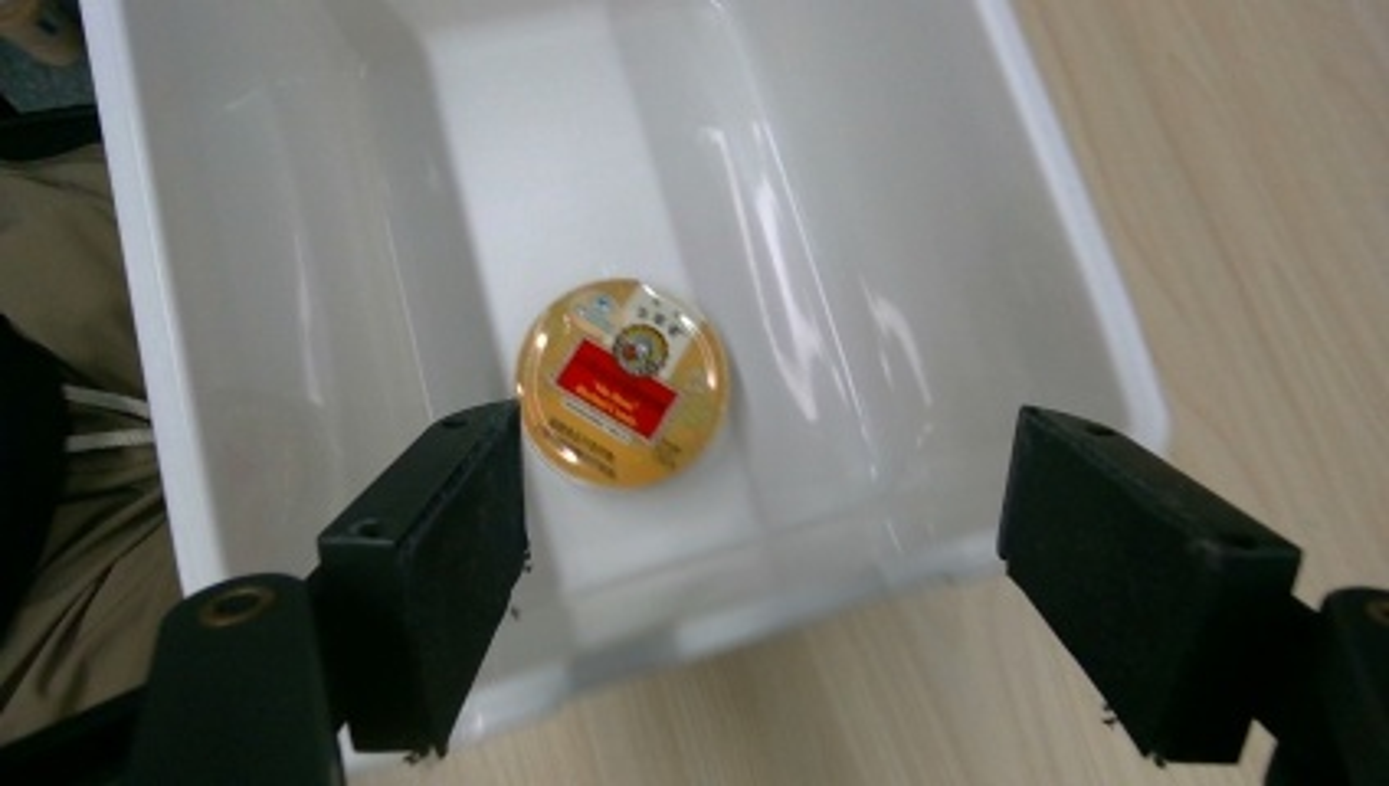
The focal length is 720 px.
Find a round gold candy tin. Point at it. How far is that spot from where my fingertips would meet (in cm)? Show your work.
Where the fingertips would meet: at (749, 434), depth: about 11.2 cm
Round gold candy tin: at (624, 365), depth: about 24.3 cm
Forward = object depth - fingertip depth = 24.3 - 11.2 = 13.1 cm
Right of the fingertips: about -3.2 cm
Down from the fingertips: about -1.6 cm
Distance = sqrt(forward^2 + right^2 + down^2) = sqrt(13.1^2 + (-3.2)^2 + (-1.6)^2) = 13.6 cm
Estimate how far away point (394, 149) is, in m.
0.274
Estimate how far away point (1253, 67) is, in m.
0.314
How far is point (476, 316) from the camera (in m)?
0.264
